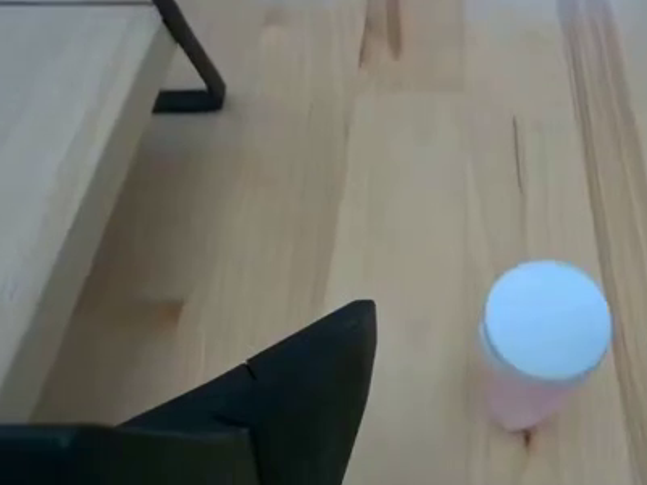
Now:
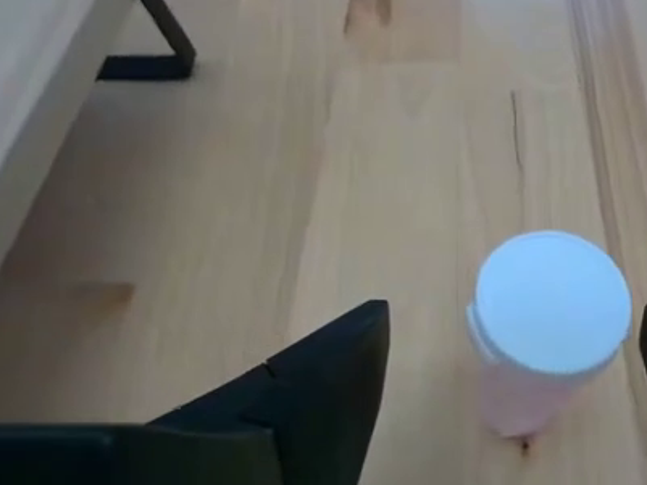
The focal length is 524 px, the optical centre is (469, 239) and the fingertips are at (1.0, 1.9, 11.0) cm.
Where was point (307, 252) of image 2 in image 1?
[332, 271]
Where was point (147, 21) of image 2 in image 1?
[185, 61]
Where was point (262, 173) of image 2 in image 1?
[290, 198]
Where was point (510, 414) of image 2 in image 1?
[512, 413]
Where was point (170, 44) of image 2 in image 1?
[203, 79]
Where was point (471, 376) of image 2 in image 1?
[481, 379]
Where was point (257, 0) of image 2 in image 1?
[278, 35]
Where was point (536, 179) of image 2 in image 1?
[536, 199]
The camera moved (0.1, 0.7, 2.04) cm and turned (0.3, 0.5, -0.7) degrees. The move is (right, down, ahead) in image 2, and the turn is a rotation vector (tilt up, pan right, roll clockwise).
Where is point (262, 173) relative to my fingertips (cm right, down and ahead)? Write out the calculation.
Same point in image 1: (290, 198)
Lens distortion: small
Without the rotation = (290, 198) rotated by (-0.3, -0.5, 0.7) degrees = (285, 198)
Shift in y = 198 - 173 = 25 px
Pixels from centre = 198 - 239 = -41 px
Depth = (focal length * move down - pixels from centre * move ahead) / shift = (524 * 0.7 - (-41) * 2.04) / 25 = (366.8 - (-83.64)) / 25 = 450.44 / 25 = 18.0 cm
Right of the camera = (x - centre x) * depth / focal length = (262 - 469) * 18.0 / 524 = -7.1 cm
Down from the camera = (y - centre y) * depth / focal length = (173 - 239) * 18.0 / 524 = -2.3 cm
From the fingertips = (right, down, depth) - fingertips = (-7.1, -2.3, 18.0) - (1.0, 1.9, 11.0) = (-8.1, -4.2, 7.0) cm
Between the fingers? no
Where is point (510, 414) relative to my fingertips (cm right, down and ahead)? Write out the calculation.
Same point in image 1: (512, 413)
Lens distortion: small
Without the rotation = (512, 413) rotated by (-0.3, -0.5, 0.7) degrees = (505, 416)
Shift in x = 505 - 510 = -5 px, too small to triangulate
Depth by eye: about 11.5 cm
Right of the camera = (x - centre x) * depth / focal length = (510 - 469) * 11.5 / 524 = 0.9 cm
Down from the camera = (y - centre y) * depth / focal length = (414 - 239) * 11.5 / 524 = 3.8 cm
From the fingertips = (right, down, depth) - fingertips = (0.9, 3.8, 11.5) - (1.0, 1.9, 11.0) = (-0.1, 1.9, 0.5) cm
Between the fingers? no
